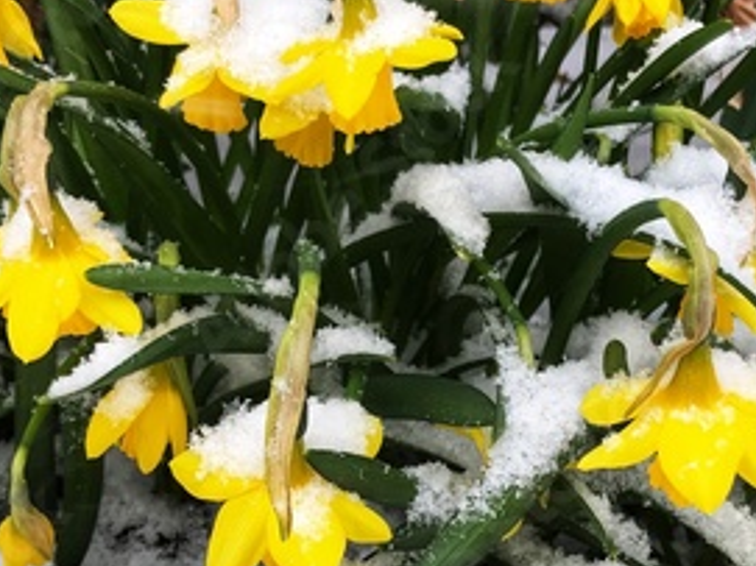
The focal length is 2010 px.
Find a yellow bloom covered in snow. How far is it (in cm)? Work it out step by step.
Location: (252, 500)
Endpoints: (185, 489), (378, 514)
Size in pixels = sqrt((378 - 185)**2 + (514 - 489)**2) = 195 px
Real size ~ 4.8 cm
Depth = focal length * real size / size in pixels = 2010 * 4.8 / 195 = 49.5 cm
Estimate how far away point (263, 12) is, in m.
0.540
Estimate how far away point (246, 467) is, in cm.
50.3
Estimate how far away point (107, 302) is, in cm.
51.8
